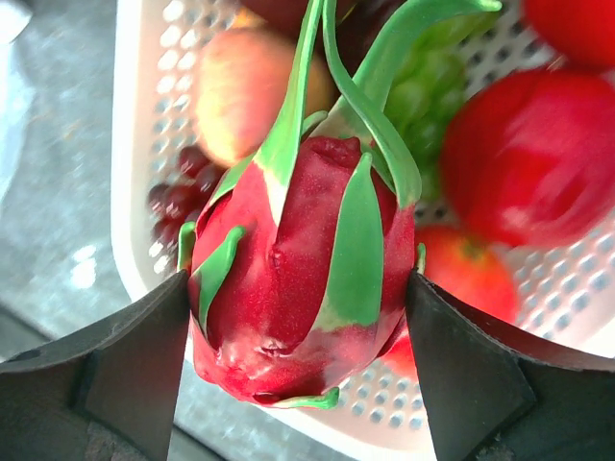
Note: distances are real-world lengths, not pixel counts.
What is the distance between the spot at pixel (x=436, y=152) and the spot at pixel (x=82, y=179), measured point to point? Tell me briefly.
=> Close to 31.9 cm.
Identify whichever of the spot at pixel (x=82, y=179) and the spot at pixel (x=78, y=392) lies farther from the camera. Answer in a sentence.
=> That would be the spot at pixel (x=82, y=179).
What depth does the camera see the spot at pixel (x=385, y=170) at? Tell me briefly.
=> Looks like 12.7 cm.
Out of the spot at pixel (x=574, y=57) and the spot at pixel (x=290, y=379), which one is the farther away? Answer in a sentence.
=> The spot at pixel (x=574, y=57) is more distant.
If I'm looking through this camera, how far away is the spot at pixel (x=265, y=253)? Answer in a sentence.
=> I'd estimate 11.2 cm.
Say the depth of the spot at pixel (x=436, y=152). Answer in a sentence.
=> That's 18.5 cm.
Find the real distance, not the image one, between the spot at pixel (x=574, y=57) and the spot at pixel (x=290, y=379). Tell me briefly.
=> 15.8 cm
